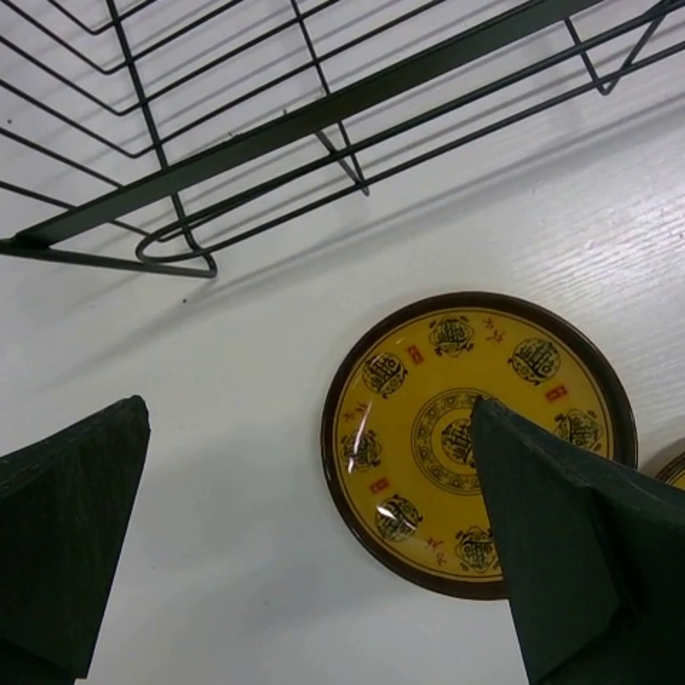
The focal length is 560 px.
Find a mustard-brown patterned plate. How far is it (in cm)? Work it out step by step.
Position in the image: (404, 484)
Opposite edges: (359, 541), (571, 327)
Size in pixels = sqrt((571 - 359)**2 + (541 - 327)**2) = 301 px
True size ~ 15.1 cm
Depth = focal length * true size / size in pixels = 560 * 15.1 / 301 = 28.1 cm
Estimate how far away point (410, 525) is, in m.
0.29
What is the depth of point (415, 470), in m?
0.29
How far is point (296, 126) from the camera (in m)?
0.16
